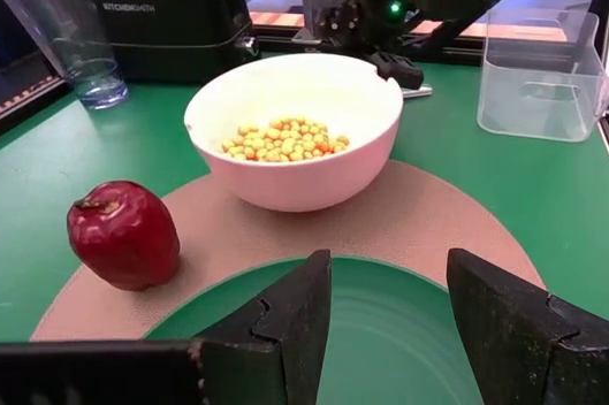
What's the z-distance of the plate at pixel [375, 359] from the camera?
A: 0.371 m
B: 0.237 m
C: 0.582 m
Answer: B
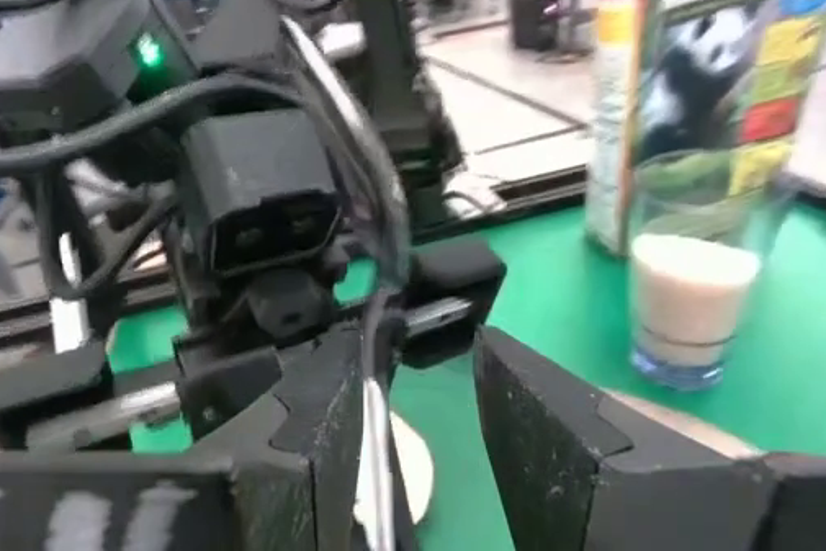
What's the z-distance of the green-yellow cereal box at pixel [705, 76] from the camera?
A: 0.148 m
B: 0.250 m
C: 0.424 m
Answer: C
